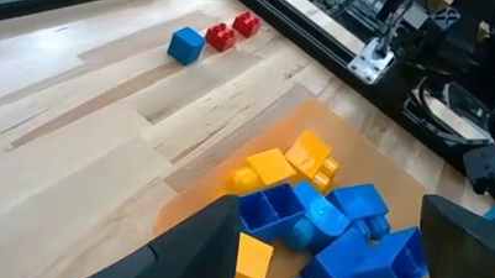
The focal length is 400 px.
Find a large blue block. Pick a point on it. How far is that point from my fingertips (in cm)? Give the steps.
Where the fingertips would meet: at (334, 215), depth: about 11.0 cm
Large blue block: at (324, 223), depth: about 38.1 cm
Ahead = object depth - fingertip depth = 38.1 - 11.0 = 27.1 cm
Right of the fingertips: about 1.5 cm
Down from the fingertips: about 5.4 cm
Straight-line distance = sqrt(ahead^2 + right^2 + down^2) = sqrt(27.1^2 + 1.5^2 + 5.4^2) = 27.7 cm
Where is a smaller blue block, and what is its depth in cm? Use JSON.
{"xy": [391, 269], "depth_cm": 30.1}
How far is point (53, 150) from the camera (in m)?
0.34
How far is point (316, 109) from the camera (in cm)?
53.5
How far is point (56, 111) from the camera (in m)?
0.36
